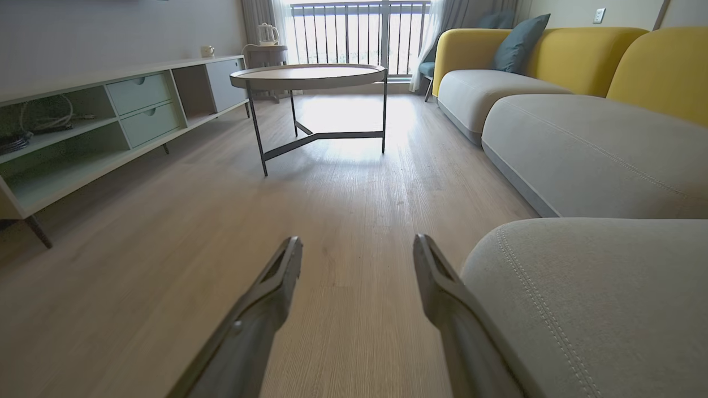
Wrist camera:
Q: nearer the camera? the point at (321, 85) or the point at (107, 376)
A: the point at (107, 376)
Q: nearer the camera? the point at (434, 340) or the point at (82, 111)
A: the point at (434, 340)
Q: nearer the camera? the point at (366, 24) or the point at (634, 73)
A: the point at (634, 73)
